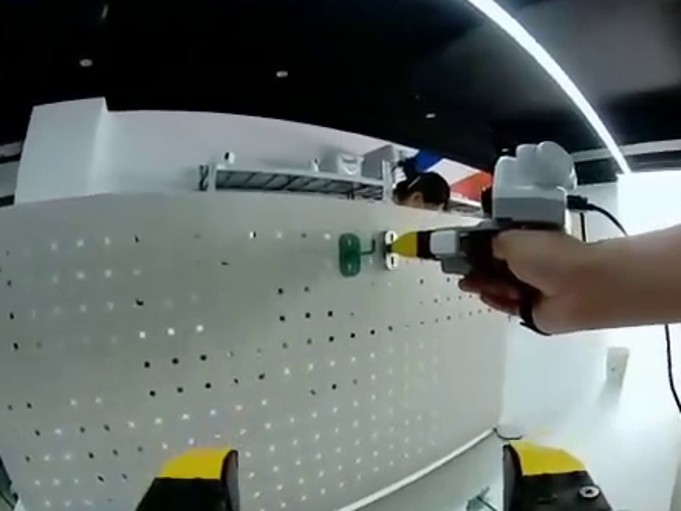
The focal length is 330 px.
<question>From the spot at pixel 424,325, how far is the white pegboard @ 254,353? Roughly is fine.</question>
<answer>The estimated distance from the white pegboard @ 254,353 to the spot at pixel 424,325 is 22 centimetres.</answer>
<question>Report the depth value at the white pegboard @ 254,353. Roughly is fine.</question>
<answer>The camera depth at the white pegboard @ 254,353 is 28 centimetres.</answer>
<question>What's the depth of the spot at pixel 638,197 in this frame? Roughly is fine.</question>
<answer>The estimated depth of the spot at pixel 638,197 from the camera is 344 centimetres.</answer>
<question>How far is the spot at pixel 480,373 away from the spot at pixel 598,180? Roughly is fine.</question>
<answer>The direct distance between the spot at pixel 480,373 and the spot at pixel 598,180 works out to 557 centimetres.</answer>
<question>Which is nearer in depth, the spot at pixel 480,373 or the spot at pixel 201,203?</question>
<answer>Between the spot at pixel 201,203 and the spot at pixel 480,373, the nearer to the camera turns out to be the spot at pixel 201,203.</answer>
